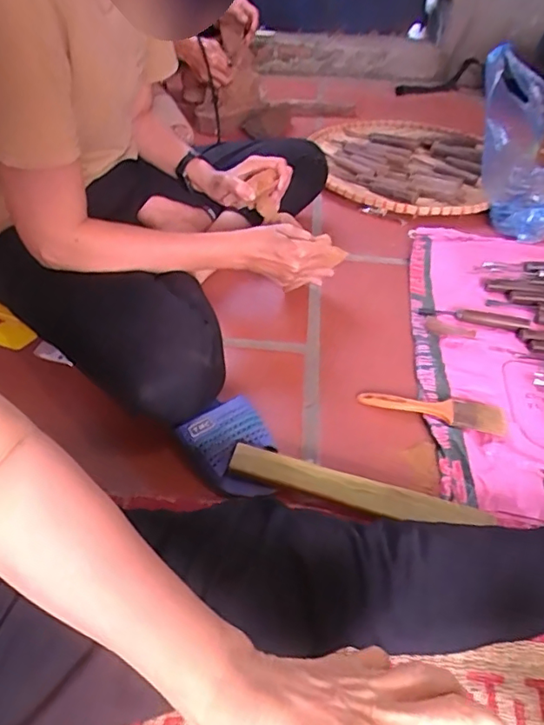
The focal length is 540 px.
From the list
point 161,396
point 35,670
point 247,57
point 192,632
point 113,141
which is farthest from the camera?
point 247,57

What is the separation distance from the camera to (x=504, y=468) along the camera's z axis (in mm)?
620

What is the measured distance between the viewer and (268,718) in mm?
258

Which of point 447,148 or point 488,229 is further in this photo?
point 447,148

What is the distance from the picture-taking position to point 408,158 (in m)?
1.192

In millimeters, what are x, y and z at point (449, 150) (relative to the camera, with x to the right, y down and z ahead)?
(403, -480, 1228)

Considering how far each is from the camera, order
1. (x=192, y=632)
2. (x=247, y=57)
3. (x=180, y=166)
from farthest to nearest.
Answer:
(x=247, y=57) > (x=180, y=166) > (x=192, y=632)

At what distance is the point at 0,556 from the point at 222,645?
0.136 metres

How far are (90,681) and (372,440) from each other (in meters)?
0.397

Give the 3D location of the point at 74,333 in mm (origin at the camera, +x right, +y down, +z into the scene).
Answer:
(-242, -36, 664)

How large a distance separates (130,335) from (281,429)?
220 mm

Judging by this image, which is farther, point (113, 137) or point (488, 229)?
point (488, 229)

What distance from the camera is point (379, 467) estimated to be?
635mm

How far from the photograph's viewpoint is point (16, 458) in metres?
0.320

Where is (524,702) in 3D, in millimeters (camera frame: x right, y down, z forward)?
(210, 283, 450)

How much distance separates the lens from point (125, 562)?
303 mm

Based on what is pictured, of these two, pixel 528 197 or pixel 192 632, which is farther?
pixel 528 197

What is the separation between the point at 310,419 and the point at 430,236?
0.491 m

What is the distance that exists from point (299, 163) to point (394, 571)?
662 mm

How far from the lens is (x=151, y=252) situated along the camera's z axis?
2.215 feet

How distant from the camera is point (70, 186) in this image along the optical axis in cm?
60.5

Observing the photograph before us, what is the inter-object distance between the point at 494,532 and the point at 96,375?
45.4 centimetres

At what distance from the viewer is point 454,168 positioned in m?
1.199
